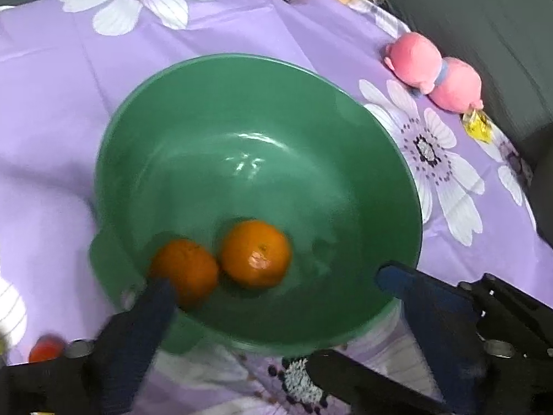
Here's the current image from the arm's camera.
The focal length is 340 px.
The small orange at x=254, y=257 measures 0.044m across.
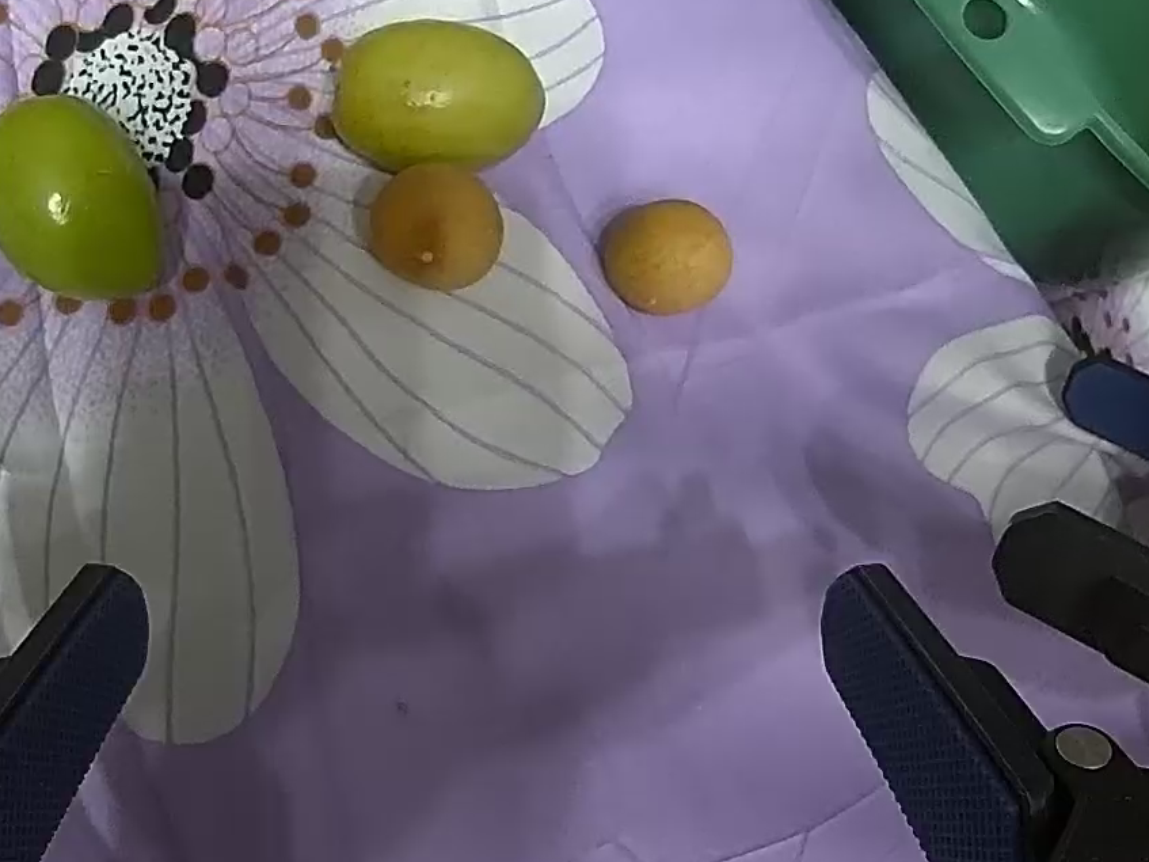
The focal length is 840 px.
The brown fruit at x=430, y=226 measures 0.026m across.
